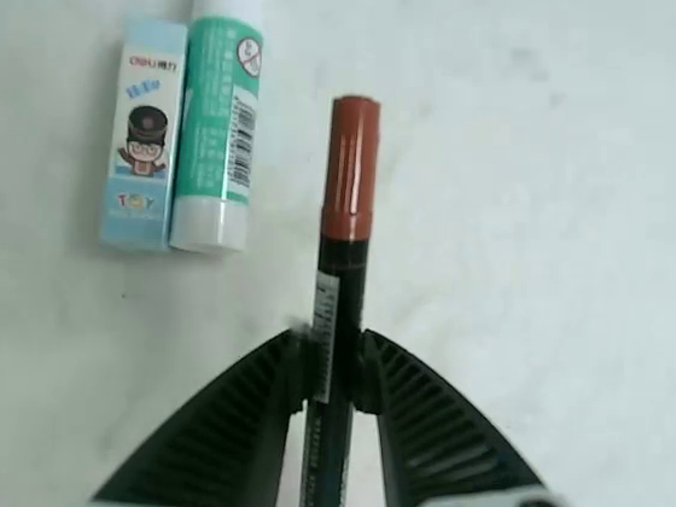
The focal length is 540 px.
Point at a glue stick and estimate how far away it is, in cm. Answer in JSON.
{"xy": [219, 135], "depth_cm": 14.4}
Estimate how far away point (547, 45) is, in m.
0.196
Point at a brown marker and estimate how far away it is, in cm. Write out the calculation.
Location: (349, 196)
Edge pixels: (314, 331), (359, 335)
Apparent size = √((359 - 314)² + (335 - 331)²) = 45 px
Real size ≈ 1.1 cm
Distance = focal length · real size / apparent size = 540 · 1.1 / 45 = 13.2 cm
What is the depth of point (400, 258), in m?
0.179
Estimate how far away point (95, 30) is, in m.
0.161
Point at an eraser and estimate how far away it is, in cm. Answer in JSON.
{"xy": [145, 135], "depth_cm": 14.3}
